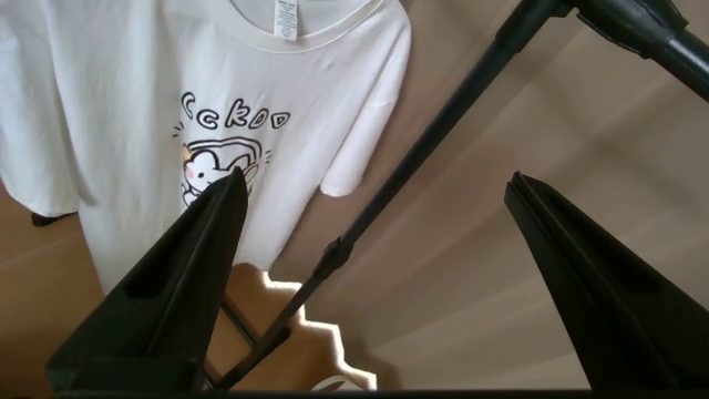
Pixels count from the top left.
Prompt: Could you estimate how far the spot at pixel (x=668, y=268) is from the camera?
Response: 0.498 m

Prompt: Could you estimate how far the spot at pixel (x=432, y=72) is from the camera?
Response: 0.556 m

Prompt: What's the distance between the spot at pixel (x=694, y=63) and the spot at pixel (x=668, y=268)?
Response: 0.417 m

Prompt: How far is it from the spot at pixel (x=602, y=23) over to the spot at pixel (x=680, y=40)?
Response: 0.042 m

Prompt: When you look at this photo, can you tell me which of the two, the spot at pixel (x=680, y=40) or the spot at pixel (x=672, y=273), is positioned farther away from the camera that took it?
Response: The spot at pixel (x=672, y=273)

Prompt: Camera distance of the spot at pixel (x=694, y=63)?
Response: 0.208 m

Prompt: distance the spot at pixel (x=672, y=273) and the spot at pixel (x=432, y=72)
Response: 0.446 m

